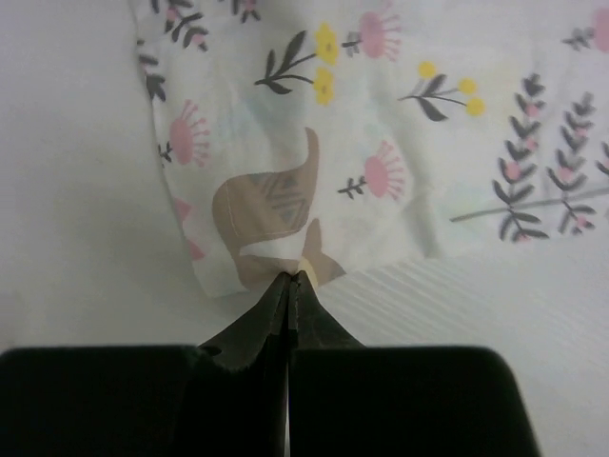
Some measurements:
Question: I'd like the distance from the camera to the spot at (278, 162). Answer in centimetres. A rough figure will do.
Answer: approx. 16 cm

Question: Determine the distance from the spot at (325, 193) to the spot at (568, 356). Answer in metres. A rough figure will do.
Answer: approx. 0.15 m

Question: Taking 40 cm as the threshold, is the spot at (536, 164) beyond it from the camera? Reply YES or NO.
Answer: NO

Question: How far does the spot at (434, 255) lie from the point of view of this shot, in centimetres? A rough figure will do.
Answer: approx. 17 cm

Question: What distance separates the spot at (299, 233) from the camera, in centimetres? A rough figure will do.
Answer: approx. 16 cm

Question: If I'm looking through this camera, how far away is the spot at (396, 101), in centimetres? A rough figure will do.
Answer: approx. 16 cm

